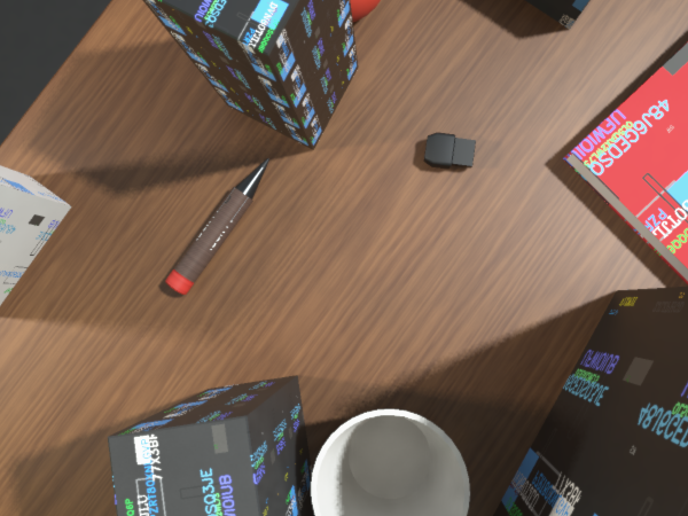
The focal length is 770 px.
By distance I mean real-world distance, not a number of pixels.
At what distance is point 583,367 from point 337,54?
25.1 cm

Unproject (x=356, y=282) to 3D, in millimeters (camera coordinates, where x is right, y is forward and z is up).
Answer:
(8, 528, -17)

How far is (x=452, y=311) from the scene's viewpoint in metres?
0.523

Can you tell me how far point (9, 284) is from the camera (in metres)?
0.532

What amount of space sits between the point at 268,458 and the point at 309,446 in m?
0.155

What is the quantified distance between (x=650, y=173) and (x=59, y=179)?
1.328 feet

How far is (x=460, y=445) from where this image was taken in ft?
1.697

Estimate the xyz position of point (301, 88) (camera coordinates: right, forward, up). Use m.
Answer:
(-0.023, 0.412, 0.092)

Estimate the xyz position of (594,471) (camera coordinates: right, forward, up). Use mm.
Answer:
(123, 382, -105)

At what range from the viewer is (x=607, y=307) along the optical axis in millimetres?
516

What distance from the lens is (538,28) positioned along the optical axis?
0.531m

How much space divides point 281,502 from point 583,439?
0.167 meters

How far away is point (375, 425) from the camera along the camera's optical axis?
0.517 meters

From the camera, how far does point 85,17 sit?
148.9 cm

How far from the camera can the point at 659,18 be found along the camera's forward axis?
1.728ft

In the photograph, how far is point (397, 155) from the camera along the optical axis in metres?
0.531
